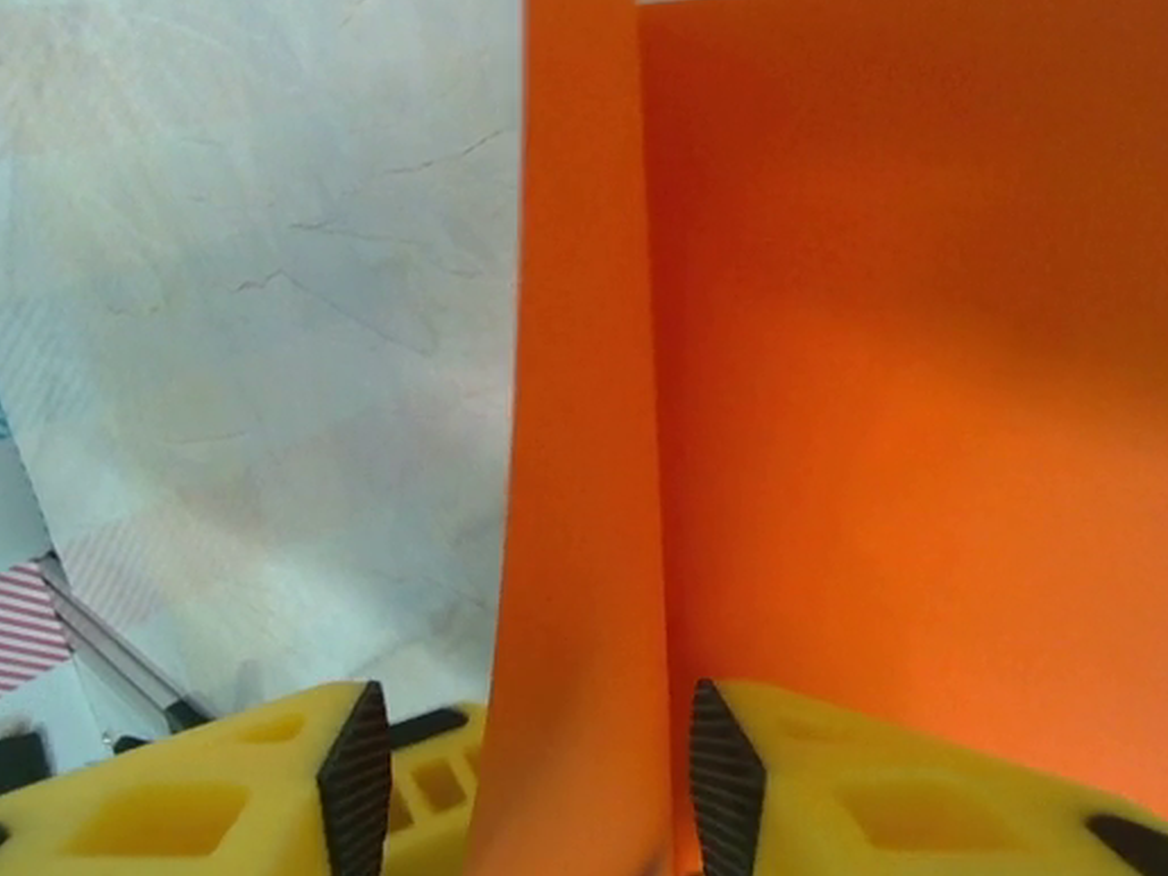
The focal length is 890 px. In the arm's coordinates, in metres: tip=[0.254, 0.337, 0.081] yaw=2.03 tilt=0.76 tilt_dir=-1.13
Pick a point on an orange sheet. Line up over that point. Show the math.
Orange sheet: at (951, 282)
Spot straight below the gripper: (843, 472)
Offset right in the picture ≈ 0.010 m
Offset up in the picture ≈ 0.034 m
Picture right, in the arm's axes = (cos(yaw), sin(yaw)) = (cos(2.03), sin(2.03)) = (-0.443, 0.896)
Picture up, in the arm's axes = (-sin(yaw), cos(yaw)) = (-0.896, -0.443)
Move = offset right × picture right + offset up × picture up = 0.010 × (-0.443, 0.896) + 0.034 × (-0.896, -0.443) = (-0.035, -0.006) m
Target = tip + move = (0.254, 0.337) + (-0.035, -0.006) = (0.219, 0.331) m
Distance to move = √((-0.035)² + (-0.006)²) = 0.036 m
Lined up before moving (within 0.02 m)? 0.036 ≥ 0.02, so no
